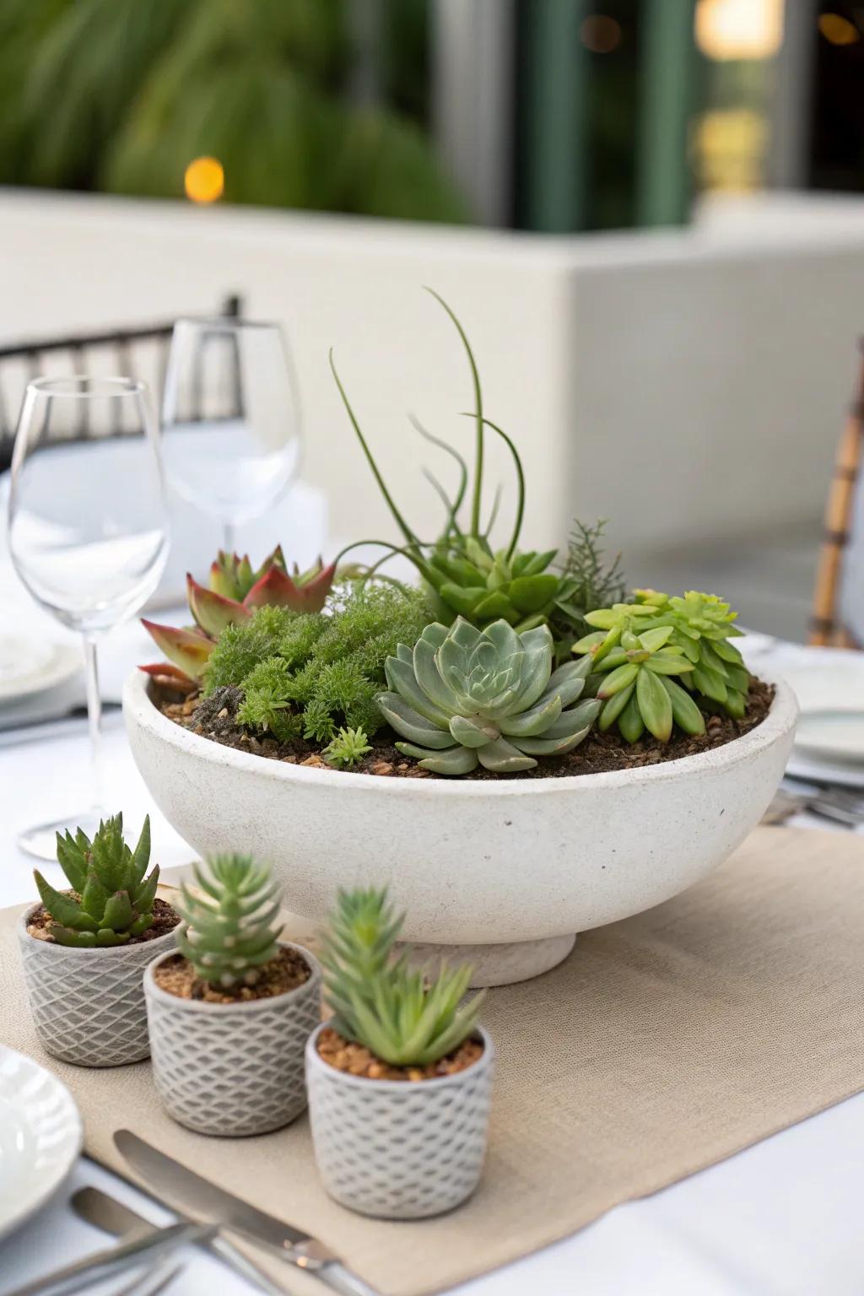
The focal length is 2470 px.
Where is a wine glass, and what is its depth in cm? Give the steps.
Location: (87, 524)
Endpoints: (52, 858), (91, 380)
Apparent span = sqrt((91 - 52)^2 + (858 - 380)^2) = 480 px
Real span ≈ 24.0 cm
Depth = focal length * real span / apparent span = 2470 * 24.0 / 480 = 123.5 cm
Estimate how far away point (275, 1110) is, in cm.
96.4
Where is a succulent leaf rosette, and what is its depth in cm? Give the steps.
Location: (484, 698)
Endpoints: (381, 695), (599, 705)
Apparent span = sqrt((599 - 381)^2 + (705 - 695)^2) = 218 px
Real span ≈ 9.3 cm
Depth = focal length * real span / apparent span = 2470 * 9.3 / 218 = 105.4 cm
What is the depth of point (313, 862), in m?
1.038
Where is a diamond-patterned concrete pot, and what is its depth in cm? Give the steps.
Location: (399, 1136)
Endpoints: (314, 1129), (484, 1142)
Apparent span = sqrt((484 - 314)^2 + (1142 - 1129)^2) = 170 px
Real span ≈ 6.2 cm
Depth = focal length * real span / apparent span = 2470 * 6.2 / 170 = 90.1 cm
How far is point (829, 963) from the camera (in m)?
1.133
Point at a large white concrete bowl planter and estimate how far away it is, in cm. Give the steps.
Location: (471, 832)
Endpoints: (159, 807), (735, 843)
Apparent span = sqrt((735 - 159)^2 + (843 - 807)^2) = 577 px
Real span ≈ 24.1 cm
Depth = focal length * real span / apparent span = 2470 * 24.1 / 577 = 103.2 cm
